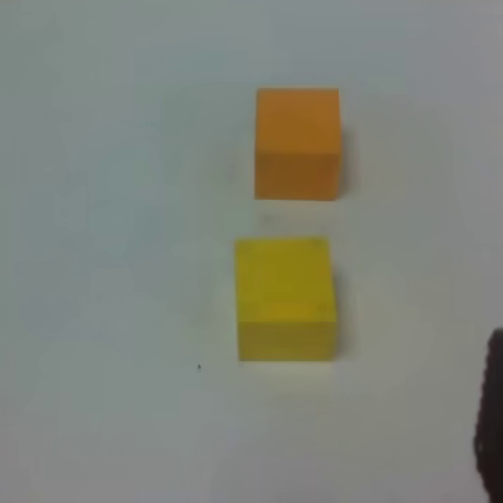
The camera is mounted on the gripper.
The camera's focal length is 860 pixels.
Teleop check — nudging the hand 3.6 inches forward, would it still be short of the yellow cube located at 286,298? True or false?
True.
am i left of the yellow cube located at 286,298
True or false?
True.
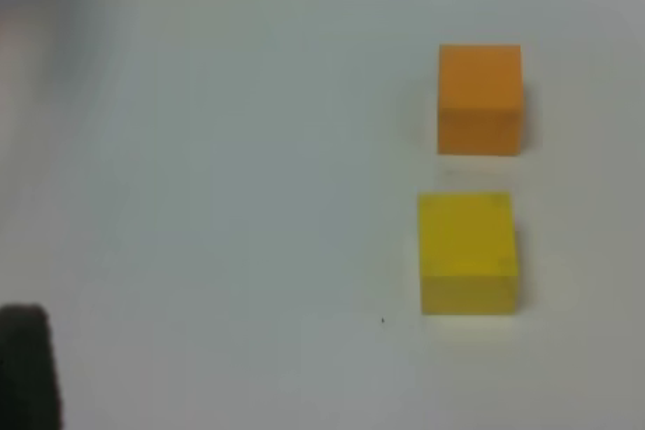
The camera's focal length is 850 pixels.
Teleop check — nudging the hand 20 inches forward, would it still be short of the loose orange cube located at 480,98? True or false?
False.
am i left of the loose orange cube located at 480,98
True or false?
True.
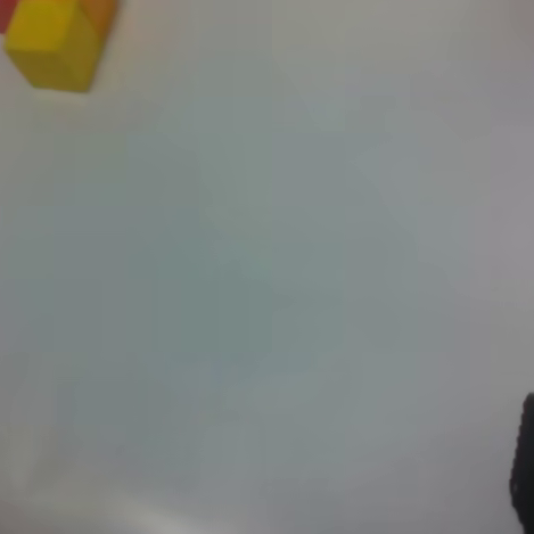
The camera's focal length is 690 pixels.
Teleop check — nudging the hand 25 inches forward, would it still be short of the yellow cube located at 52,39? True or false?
False.
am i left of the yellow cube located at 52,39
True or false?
False.
